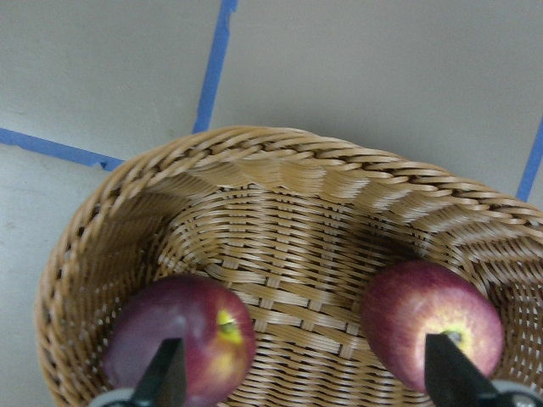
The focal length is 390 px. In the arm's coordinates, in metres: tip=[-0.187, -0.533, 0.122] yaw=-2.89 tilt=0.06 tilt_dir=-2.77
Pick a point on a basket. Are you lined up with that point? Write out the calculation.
Basket: pixel (289, 215)
Spot straight below the gripper: (282, 272)
Error right in the image ≈ 0.006 m
Error up in the image ≈ 0.039 m
Image right, in the arm's axes = (cos(yaw), sin(yaw)) = (cos(-2.89), sin(-2.89)) = (-0.969, -0.249)
Image up, in the arm's axes = (-sin(yaw), cos(yaw)) = (0.249, -0.969)
Move = error right × image right + error up × image up = 0.006 × (-0.969, -0.249) + 0.039 × (0.249, -0.969) = (0.004, -0.039) m
New position = tip + move = (-0.187, -0.533) + (0.004, -0.039) = (-0.183, -0.572) m
Distance to move = √(0.004² + (-0.039)²) = 0.039 m
Lined up (within 0.02 m)? 0.039 ≥ 0.02, so no
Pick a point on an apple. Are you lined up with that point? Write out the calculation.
Apple: pixel (416, 298)
Spot straight below the gripper: (282, 272)
Error right in the image ≈ 0.074 m
Error up in the image ≈ -0.007 m
Image right, in the arm's axes = (cos(yaw), sin(yaw)) = (cos(-2.89), sin(-2.89)) = (-0.969, -0.249)
Image up, in the arm's axes = (-sin(yaw), cos(yaw)) = (0.249, -0.969)
Move = error right × image right + error up × image up = 0.074 × (-0.969, -0.249) + (-0.007) × (0.249, -0.969) = (-0.073, -0.012) m
New position = tip + move = (-0.187, -0.533) + (-0.073, -0.012) = (-0.260, -0.545) m
Distance to move = √((-0.073)² + (-0.012)²) = 0.074 m
Lined up (within 0.02 m)? 0.074 ≥ 0.02, so no
